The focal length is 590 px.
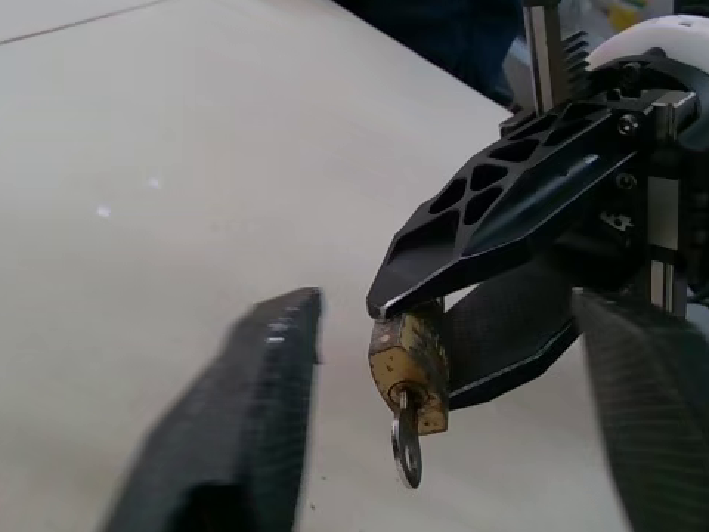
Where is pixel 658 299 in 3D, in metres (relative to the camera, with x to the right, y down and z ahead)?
(0.078, 0.009, 0.144)

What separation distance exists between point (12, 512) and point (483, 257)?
0.440ft

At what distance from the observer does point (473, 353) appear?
12.3 cm

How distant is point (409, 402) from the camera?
109 millimetres

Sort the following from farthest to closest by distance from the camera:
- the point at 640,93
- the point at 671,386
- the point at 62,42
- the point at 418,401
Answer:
the point at 62,42 > the point at 640,93 > the point at 418,401 > the point at 671,386

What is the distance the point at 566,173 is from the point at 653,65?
4.7 centimetres

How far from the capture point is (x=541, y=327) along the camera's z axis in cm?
12.7

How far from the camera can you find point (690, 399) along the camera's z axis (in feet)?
0.213

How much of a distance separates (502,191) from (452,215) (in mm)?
12

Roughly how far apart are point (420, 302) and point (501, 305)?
3.0 cm

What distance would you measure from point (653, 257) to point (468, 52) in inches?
28.04

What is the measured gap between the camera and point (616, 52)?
160 millimetres

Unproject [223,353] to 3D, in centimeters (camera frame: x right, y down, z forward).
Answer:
(-1.9, 1.3, 8.6)

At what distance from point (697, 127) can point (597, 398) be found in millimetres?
72

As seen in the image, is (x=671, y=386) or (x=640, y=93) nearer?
(x=671, y=386)

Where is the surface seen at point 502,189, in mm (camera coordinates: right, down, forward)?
(31, -16, 118)

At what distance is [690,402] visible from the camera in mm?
65

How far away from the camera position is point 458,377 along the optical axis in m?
0.119

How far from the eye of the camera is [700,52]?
0.141 meters

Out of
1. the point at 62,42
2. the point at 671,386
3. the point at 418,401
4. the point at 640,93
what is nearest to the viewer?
the point at 671,386

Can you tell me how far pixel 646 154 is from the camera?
0.131 m

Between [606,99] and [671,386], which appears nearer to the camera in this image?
[671,386]

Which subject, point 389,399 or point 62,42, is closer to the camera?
point 389,399
